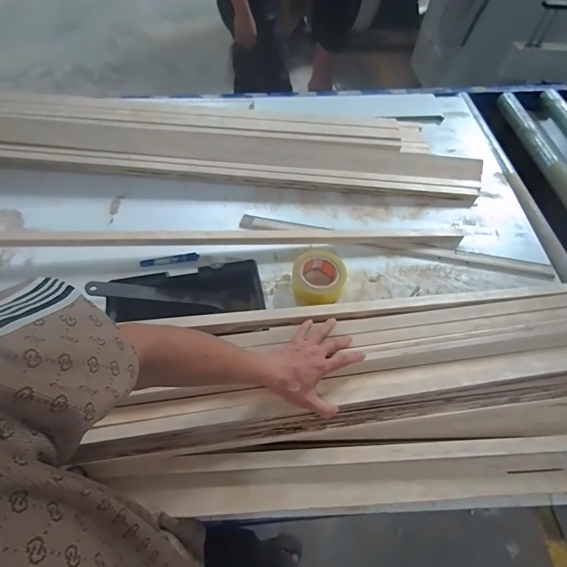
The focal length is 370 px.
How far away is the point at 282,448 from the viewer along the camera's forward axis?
60.7 centimetres

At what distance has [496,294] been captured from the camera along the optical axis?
76.1 cm

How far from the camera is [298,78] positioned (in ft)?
8.087

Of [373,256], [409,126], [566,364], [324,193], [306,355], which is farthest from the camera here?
[409,126]

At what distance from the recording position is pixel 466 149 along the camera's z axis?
115.2 centimetres

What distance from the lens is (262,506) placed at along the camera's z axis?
0.587m

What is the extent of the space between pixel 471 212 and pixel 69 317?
998 millimetres

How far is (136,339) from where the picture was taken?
0.379 m

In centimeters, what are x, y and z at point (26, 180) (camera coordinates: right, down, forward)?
(-71.5, -28.6, 104.1)

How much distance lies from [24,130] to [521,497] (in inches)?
56.34

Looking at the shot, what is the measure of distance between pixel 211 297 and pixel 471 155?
35.44 inches

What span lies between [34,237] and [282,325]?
2.034ft

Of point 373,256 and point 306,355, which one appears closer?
point 306,355

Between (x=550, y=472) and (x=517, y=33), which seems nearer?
(x=550, y=472)

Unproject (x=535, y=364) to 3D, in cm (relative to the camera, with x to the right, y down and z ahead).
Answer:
(45.6, 14.7, 67.8)

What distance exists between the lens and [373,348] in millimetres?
655

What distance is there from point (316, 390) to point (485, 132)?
1.067m

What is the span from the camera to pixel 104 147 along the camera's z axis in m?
1.061

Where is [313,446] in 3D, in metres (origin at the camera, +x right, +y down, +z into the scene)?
(0.049, 0.265, 0.608)

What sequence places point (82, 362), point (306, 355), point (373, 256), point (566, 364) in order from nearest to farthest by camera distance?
point (82, 362) < point (306, 355) < point (566, 364) < point (373, 256)

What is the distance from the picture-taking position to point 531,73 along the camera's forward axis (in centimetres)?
156.2

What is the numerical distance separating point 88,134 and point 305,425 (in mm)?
991

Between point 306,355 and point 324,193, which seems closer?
point 306,355
